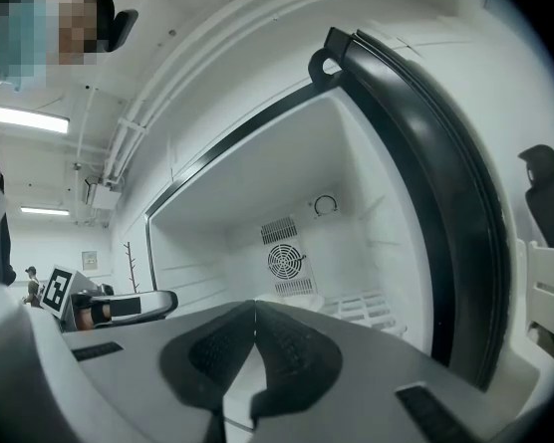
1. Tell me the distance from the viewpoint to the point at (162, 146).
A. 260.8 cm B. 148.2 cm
B. 148.2 cm
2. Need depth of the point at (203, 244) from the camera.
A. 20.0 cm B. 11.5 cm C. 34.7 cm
C. 34.7 cm
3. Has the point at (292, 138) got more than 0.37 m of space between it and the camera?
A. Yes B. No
B. No
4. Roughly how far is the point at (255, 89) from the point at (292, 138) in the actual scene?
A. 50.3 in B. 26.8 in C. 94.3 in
A. 50.3 in
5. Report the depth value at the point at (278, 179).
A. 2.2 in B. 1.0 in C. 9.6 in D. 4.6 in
C. 9.6 in
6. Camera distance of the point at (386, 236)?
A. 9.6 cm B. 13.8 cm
B. 13.8 cm
